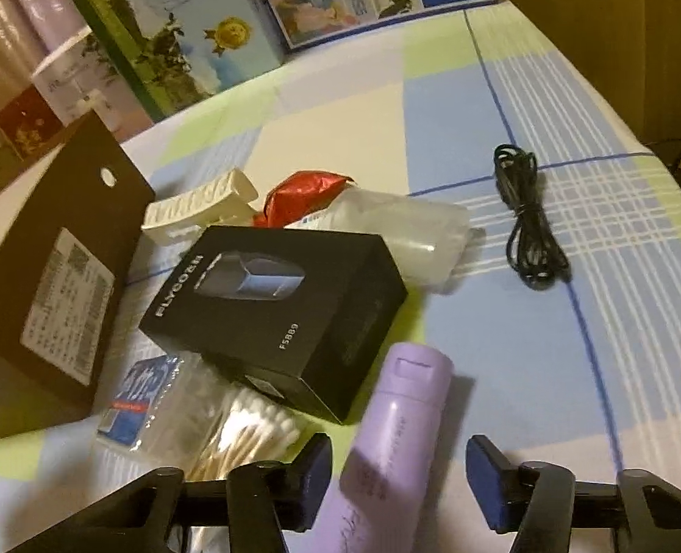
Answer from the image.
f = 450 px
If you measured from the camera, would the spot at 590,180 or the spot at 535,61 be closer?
the spot at 590,180
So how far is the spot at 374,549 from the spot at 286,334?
97 millimeters
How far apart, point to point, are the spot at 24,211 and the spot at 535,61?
429 millimeters
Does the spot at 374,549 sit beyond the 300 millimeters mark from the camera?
no
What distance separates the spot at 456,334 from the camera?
217 millimeters
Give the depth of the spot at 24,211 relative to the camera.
257 millimeters
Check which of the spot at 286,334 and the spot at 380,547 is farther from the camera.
the spot at 286,334
